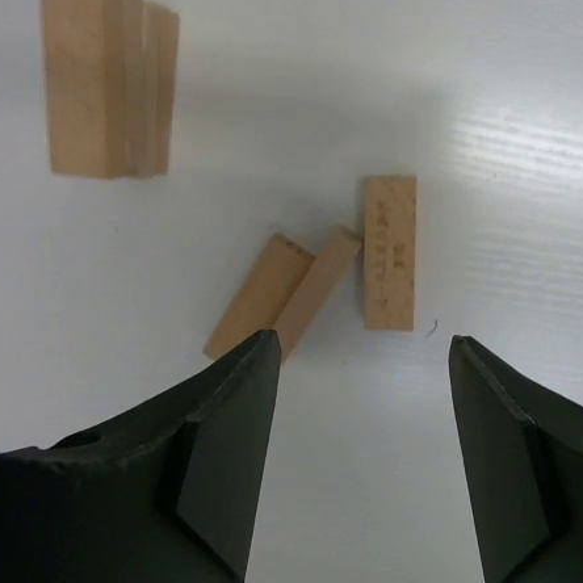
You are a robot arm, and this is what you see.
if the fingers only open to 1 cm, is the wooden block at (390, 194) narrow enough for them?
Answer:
no
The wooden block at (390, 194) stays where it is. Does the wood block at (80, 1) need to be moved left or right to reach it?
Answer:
right
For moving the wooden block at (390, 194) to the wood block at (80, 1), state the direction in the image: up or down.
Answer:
up
